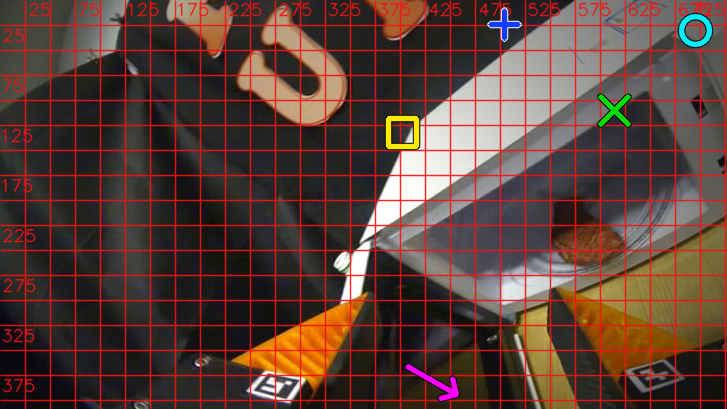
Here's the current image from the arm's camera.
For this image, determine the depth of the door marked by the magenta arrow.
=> 24.7cm
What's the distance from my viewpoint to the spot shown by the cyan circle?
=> 10.2cm
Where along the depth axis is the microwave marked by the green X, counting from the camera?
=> 17.4cm
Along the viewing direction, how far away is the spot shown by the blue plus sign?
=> 53.1cm
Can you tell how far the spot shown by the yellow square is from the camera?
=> 80.8cm
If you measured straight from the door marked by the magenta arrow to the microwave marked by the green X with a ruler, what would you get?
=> 28.4cm
